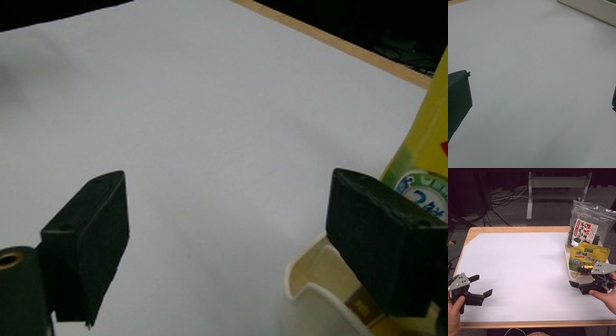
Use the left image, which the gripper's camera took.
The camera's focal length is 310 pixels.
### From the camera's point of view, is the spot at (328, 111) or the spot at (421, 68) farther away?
The spot at (421, 68).

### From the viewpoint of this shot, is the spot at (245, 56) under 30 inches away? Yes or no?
Yes.

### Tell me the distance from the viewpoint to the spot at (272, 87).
15.2 inches.

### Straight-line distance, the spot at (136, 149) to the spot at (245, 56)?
9.0 inches.

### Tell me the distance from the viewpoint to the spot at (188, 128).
12.8 inches.

